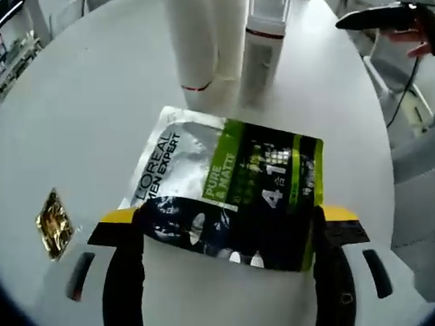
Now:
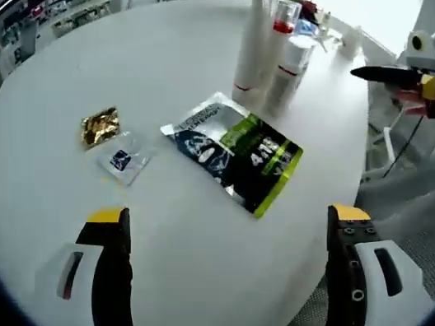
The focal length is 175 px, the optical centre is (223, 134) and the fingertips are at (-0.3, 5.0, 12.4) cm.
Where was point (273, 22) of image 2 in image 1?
out of view
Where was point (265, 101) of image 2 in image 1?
[242, 90]
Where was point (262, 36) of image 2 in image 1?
out of view
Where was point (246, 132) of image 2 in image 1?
[236, 158]
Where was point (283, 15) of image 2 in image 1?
out of view
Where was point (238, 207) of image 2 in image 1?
[272, 274]
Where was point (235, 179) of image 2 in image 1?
[254, 245]
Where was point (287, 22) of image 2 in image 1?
out of view
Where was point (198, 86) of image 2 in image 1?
[143, 107]
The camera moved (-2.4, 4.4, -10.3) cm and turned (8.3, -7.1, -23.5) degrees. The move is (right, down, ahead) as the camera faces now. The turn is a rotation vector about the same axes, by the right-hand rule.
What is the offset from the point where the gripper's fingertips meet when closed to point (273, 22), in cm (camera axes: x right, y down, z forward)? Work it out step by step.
In image 1: out of view, so can't triangulate
Depth by eye ≈ 19.4 cm
Right of the camera ≈ 6.9 cm
Down from the camera ≈ -15.2 cm
Offset = (right, down, depth) − fingertips = (6.9, -15.2, 19.4) − (-0.3, 5.0, 12.4) = (7.2, -20.2, 7.0) cm
If I closed now, would that point be between the fingertips? no
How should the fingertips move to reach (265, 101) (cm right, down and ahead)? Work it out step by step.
In image 1: (242, 90)
Lens distortion: small
With the camera's turn undone = (242, 90) rotated by (-8.3, 7.1, 23.5) degrees = (274, 130)
Disparity in y = 130 − 101 = 29 px
Pixels from centre = 130 − 134 = -4 px
Depth = (focal length × move down − pixels from centre × move ahead) ÷ disparity = (175 × 4.4 − (-4) × (-10.3)) ÷ 29 = (770 − 41.2) ÷ 29 = 728.8 ÷ 29 = 25.1 cm
Right of the camera ≈ 6.3 cm
Down from the camera ≈ -4.9 cm
Offset = (right, down, depth) − fingertips = (6.3, -4.9, 25.1) − (-0.3, 5.0, 12.4) = (6.6, -9.9, 12.7) cm
If I closed now, would that point be between the fingertips? no
